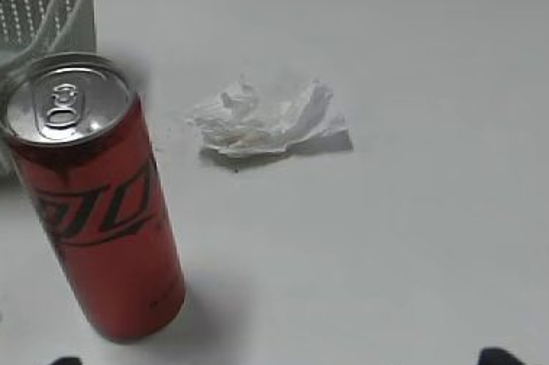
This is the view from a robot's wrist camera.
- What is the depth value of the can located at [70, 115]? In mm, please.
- 280 millimeters.
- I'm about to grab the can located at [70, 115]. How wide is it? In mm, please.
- 54 millimeters.
